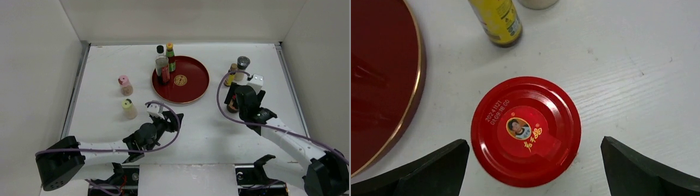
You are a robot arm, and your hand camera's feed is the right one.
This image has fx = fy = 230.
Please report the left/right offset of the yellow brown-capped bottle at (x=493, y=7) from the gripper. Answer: About 4 centimeters left.
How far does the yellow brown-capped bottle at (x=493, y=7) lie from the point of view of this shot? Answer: 22 centimeters, roughly.
